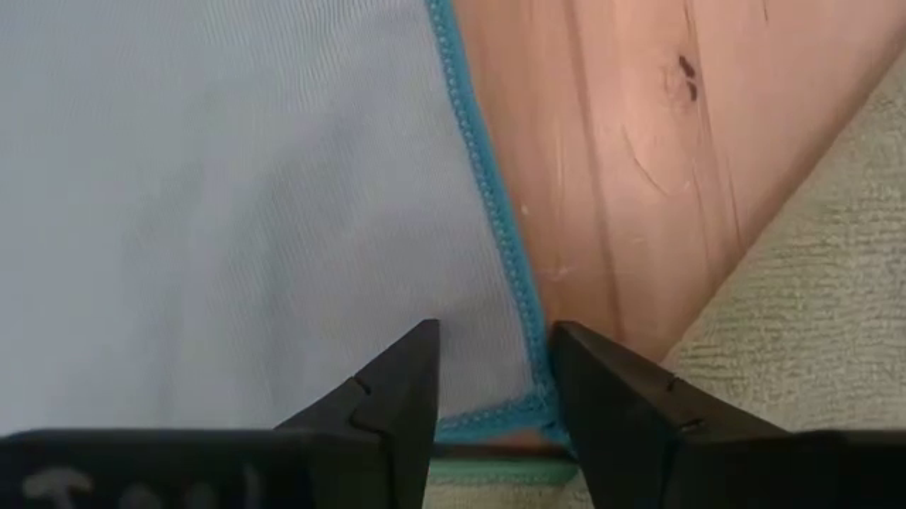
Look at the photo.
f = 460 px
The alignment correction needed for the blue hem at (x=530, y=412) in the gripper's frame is 0.007 m right and 0.015 m down.
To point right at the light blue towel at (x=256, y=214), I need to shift 0.058 m left and 0.027 m up.
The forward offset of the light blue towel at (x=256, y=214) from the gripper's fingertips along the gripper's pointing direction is 0.012 m.
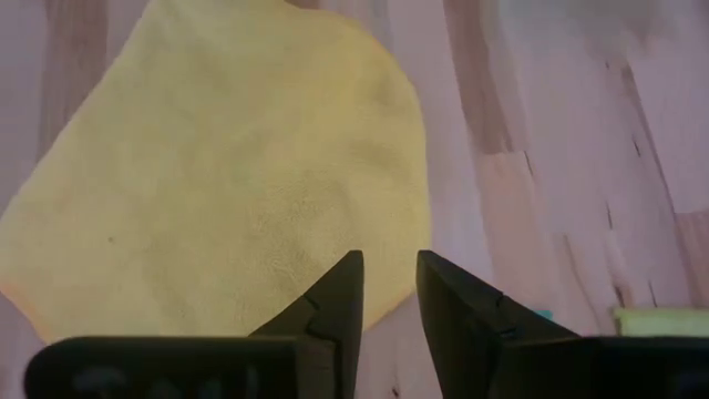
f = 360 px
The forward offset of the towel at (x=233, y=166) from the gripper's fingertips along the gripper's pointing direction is 0.148 m.
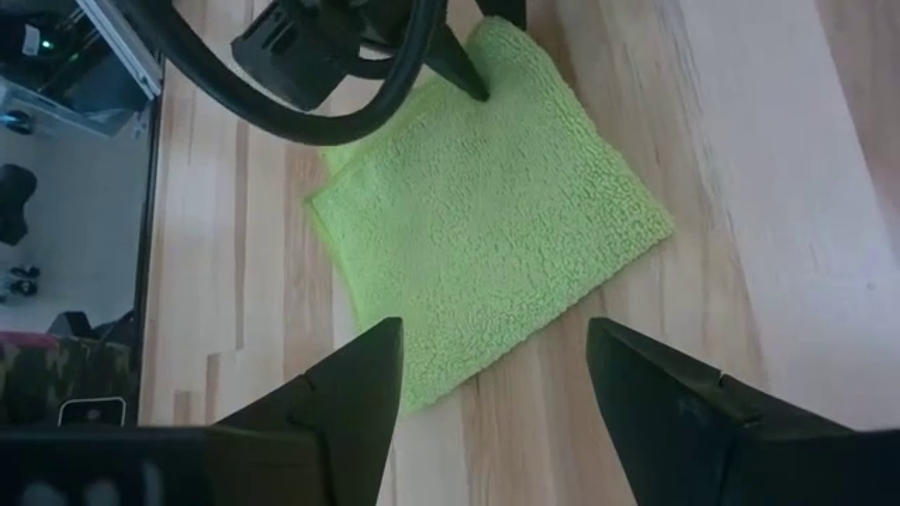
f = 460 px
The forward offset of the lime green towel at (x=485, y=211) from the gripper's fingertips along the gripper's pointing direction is 0.134 m.
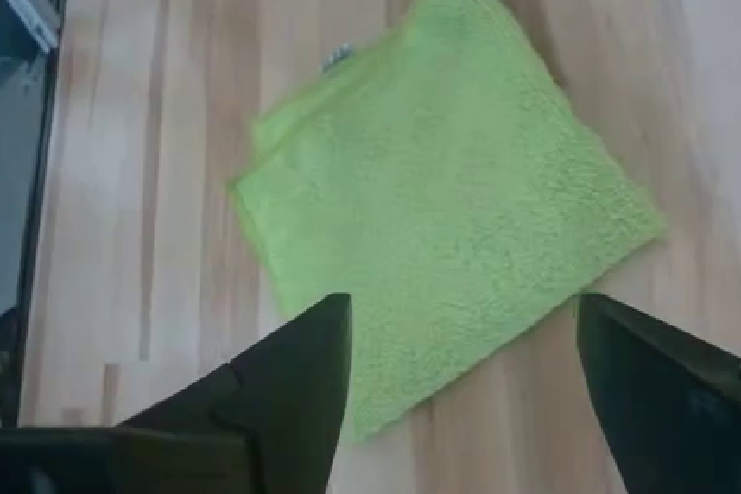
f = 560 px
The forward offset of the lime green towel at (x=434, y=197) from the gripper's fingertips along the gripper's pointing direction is 0.141 m.
